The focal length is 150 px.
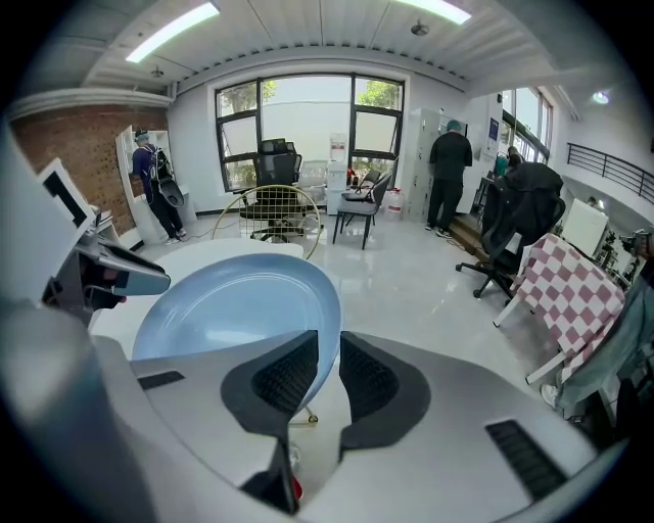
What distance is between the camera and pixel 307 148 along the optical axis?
248.3 cm

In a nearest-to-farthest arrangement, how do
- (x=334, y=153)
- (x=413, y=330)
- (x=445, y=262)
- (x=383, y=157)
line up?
(x=413, y=330), (x=445, y=262), (x=334, y=153), (x=383, y=157)

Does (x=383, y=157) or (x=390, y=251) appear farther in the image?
(x=383, y=157)

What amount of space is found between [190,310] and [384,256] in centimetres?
158.2

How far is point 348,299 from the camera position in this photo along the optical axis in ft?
3.546

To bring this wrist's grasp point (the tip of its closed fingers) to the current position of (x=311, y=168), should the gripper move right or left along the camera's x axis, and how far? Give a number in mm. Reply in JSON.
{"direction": "left", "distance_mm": 239}

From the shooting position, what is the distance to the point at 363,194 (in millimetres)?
2237

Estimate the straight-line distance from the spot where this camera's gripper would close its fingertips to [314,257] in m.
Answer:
1.407

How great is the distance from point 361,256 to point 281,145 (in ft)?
4.867

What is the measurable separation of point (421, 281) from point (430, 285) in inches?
3.43

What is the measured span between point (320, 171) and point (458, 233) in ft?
7.234

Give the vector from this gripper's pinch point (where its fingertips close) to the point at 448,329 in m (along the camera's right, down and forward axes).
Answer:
(0.805, 0.446, 0.724)

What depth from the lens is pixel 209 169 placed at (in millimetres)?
2378

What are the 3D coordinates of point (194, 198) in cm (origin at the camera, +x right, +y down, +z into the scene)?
(-289.6, -121.9, 261.7)

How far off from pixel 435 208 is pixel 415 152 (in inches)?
35.86

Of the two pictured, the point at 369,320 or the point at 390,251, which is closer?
the point at 369,320

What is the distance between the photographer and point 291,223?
6.181 ft

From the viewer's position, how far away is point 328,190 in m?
2.320

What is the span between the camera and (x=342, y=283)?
1.220 metres

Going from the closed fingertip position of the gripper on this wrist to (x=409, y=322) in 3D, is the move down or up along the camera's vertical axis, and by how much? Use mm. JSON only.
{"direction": "down", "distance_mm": 390}

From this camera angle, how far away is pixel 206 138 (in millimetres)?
2052

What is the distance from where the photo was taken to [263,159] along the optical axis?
151.3 cm

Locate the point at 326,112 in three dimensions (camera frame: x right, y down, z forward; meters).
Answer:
(-0.044, -2.492, 2.148)

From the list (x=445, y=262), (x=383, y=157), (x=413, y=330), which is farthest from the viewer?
(x=383, y=157)

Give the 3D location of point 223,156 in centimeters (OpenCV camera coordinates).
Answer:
(-214.2, -199.6, 247.2)

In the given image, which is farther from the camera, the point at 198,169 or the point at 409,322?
the point at 198,169

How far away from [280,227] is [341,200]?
111.6 cm
